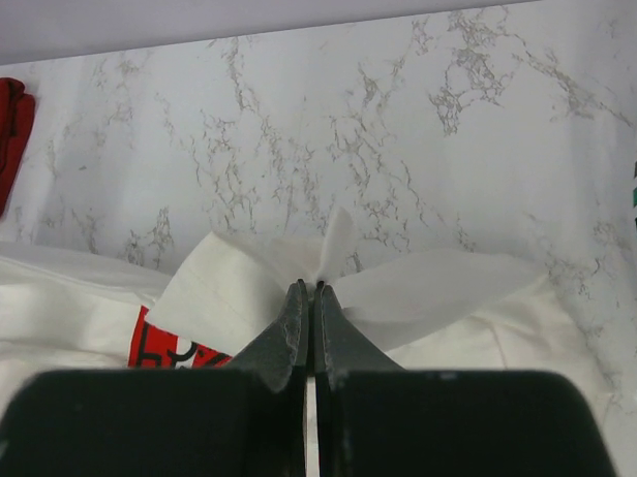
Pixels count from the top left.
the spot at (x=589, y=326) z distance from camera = 30.4 cm
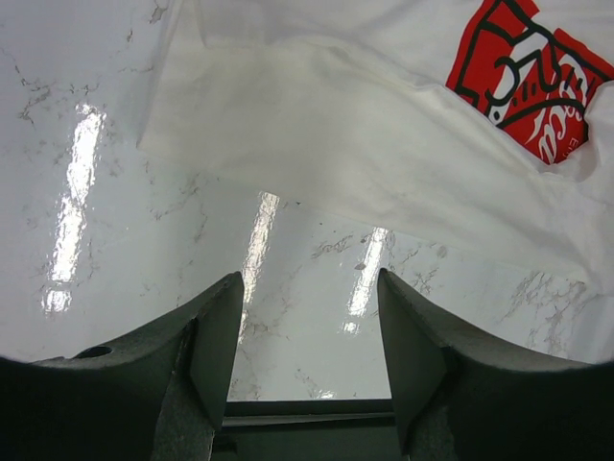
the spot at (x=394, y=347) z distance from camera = 11.7 cm
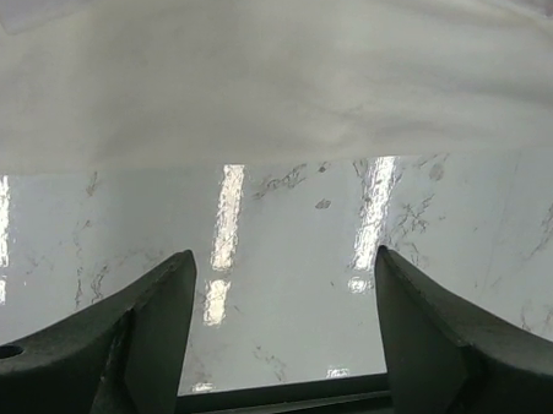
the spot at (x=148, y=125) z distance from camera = 26.6 cm
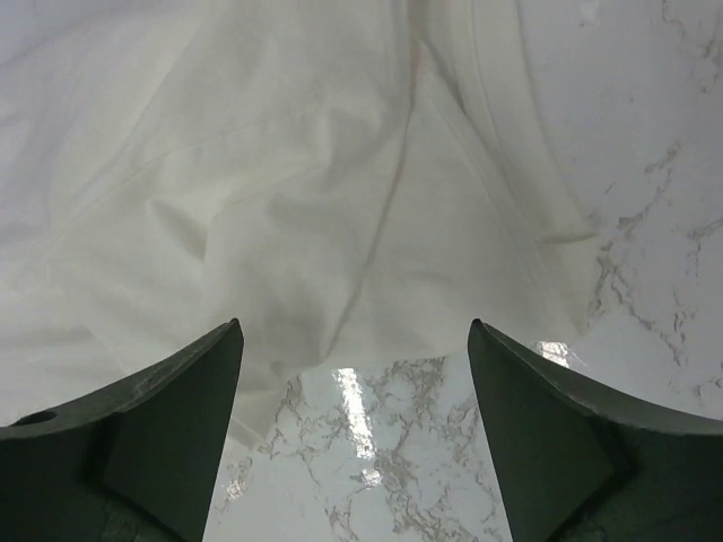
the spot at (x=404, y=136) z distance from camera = 21.1 cm
